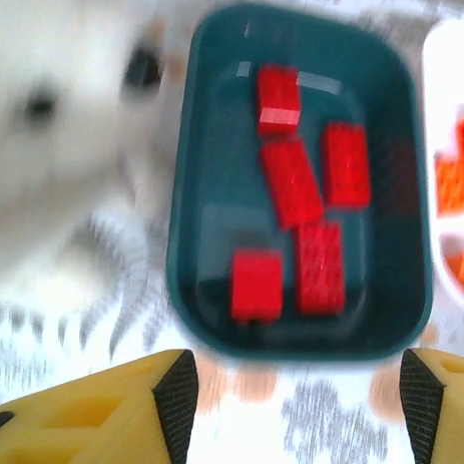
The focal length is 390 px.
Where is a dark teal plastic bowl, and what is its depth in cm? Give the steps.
Pixel: (205, 254)
Edges: (175, 180), (425, 185)
Apparent size = √((425 - 175)² + (185 - 180)²) = 250 px
Real size ≈ 16.4 cm
Depth = focal length × real size / apparent size = 390 × 16.4 / 250 = 25.6 cm
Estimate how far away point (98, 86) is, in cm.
29.1
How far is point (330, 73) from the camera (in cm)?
32.7
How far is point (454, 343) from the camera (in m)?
0.32
